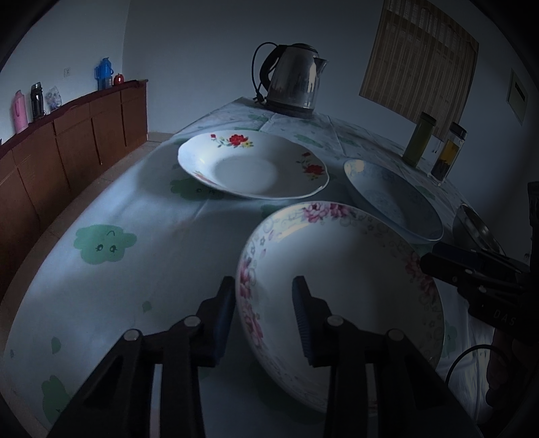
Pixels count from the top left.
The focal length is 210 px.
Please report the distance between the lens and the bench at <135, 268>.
Roughly 13.1 centimeters from the viewpoint.
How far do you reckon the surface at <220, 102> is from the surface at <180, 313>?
202.6 centimeters
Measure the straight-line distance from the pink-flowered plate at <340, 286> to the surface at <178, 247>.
Around 13.2 centimeters, point to point.
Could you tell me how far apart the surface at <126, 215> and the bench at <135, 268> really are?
Approximately 6.4 centimeters.
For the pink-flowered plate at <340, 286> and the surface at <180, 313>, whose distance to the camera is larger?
The pink-flowered plate at <340, 286> is more distant.
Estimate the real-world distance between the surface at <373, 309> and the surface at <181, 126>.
~230.9 centimeters
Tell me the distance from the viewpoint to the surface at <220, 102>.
Estimated at 166.1 centimeters.
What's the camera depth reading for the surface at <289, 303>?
Maybe 13.3 centimeters.
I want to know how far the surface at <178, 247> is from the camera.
I'd estimate 15.3 centimeters.
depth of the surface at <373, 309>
13.9 centimeters.
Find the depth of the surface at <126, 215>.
Its depth is about 16.5 centimeters.
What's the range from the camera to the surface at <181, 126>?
It's 187.9 centimeters away.
